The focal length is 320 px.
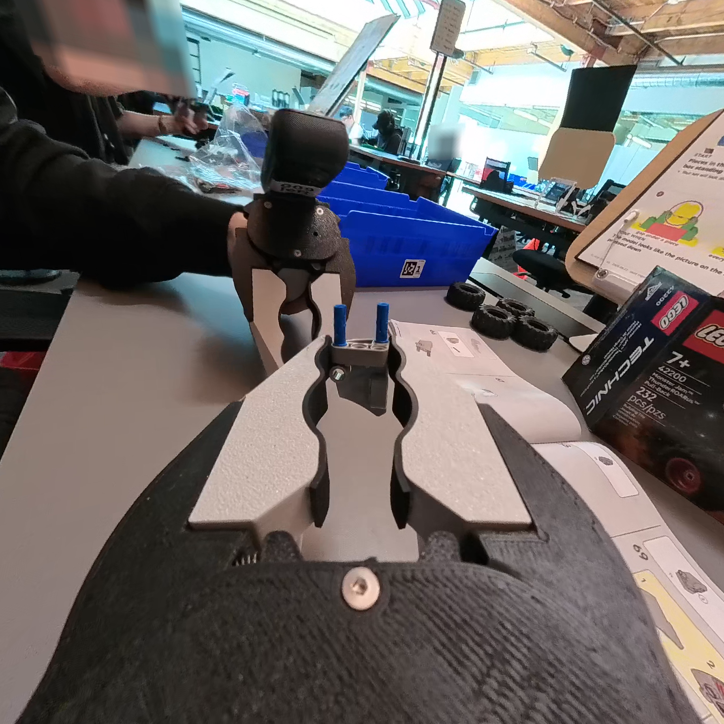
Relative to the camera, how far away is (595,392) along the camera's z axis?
1.028 feet

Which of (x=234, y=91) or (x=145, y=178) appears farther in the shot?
(x=234, y=91)

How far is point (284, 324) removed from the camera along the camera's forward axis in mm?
339

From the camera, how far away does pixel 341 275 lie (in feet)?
0.859

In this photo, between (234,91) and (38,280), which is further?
(234,91)

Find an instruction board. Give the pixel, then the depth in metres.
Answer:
[678,213], 0.365 metres

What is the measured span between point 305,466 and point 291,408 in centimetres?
2.1

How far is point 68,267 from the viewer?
0.313 meters

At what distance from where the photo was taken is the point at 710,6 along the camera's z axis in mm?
4313

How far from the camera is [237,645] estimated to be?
0.141 ft

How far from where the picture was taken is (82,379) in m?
0.220

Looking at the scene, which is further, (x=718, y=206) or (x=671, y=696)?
(x=718, y=206)

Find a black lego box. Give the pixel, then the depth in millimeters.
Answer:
[658, 377], 255 millimeters

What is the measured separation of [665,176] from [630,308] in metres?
0.216

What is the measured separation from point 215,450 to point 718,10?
7804 mm

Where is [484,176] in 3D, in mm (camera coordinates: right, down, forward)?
(1612, -2431, 4233)

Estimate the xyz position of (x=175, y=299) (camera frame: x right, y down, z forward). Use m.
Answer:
(-0.194, -0.064, 0.330)

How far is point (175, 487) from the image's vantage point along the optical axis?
0.224 feet

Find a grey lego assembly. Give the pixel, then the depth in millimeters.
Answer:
[358,367], 130 millimeters

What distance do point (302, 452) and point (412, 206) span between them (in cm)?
67.9
